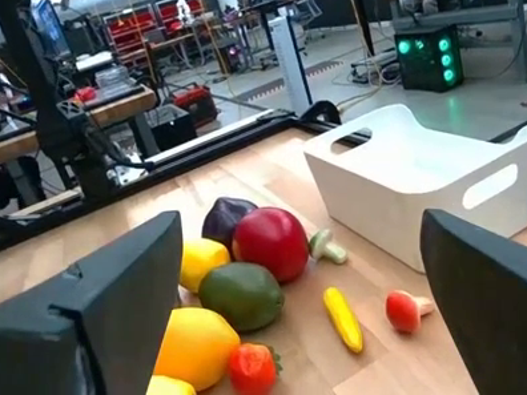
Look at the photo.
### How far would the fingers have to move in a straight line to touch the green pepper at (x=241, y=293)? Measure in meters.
0.242

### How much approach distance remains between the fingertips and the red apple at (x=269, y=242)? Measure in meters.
0.230

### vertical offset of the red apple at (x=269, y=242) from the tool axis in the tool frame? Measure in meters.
down 0.146

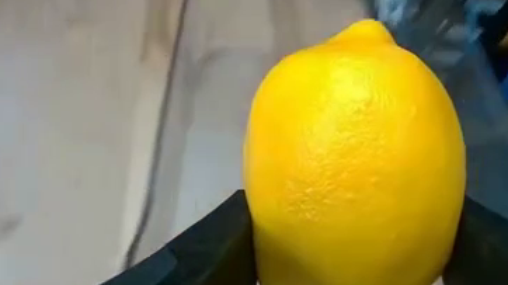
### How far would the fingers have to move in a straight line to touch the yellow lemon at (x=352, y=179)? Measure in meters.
0.029

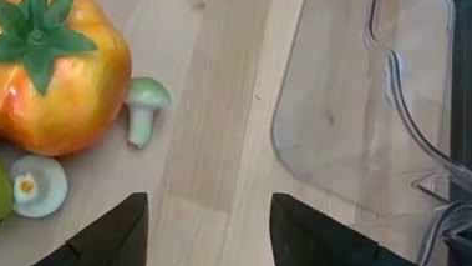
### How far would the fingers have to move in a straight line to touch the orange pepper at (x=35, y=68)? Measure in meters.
0.095

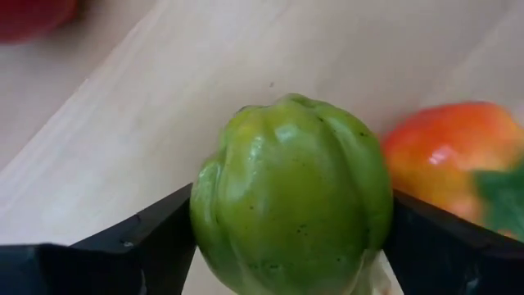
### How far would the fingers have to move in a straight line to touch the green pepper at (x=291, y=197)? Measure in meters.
0.037

